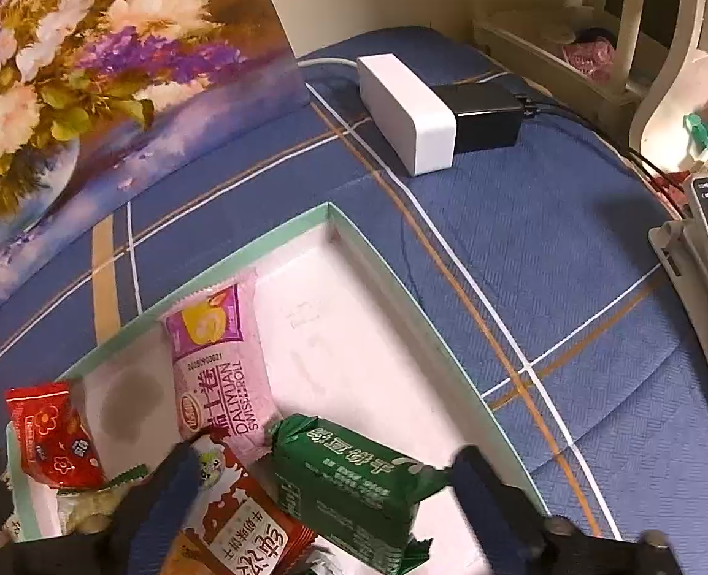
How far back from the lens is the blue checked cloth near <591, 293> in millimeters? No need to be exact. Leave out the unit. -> 196
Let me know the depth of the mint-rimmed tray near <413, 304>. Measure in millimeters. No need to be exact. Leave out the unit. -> 177
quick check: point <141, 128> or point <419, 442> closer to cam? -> point <419, 442>
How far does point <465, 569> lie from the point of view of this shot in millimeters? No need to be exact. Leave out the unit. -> 135
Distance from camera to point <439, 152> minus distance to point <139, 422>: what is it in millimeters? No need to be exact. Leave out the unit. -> 40
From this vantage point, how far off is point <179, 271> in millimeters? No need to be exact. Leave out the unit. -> 250
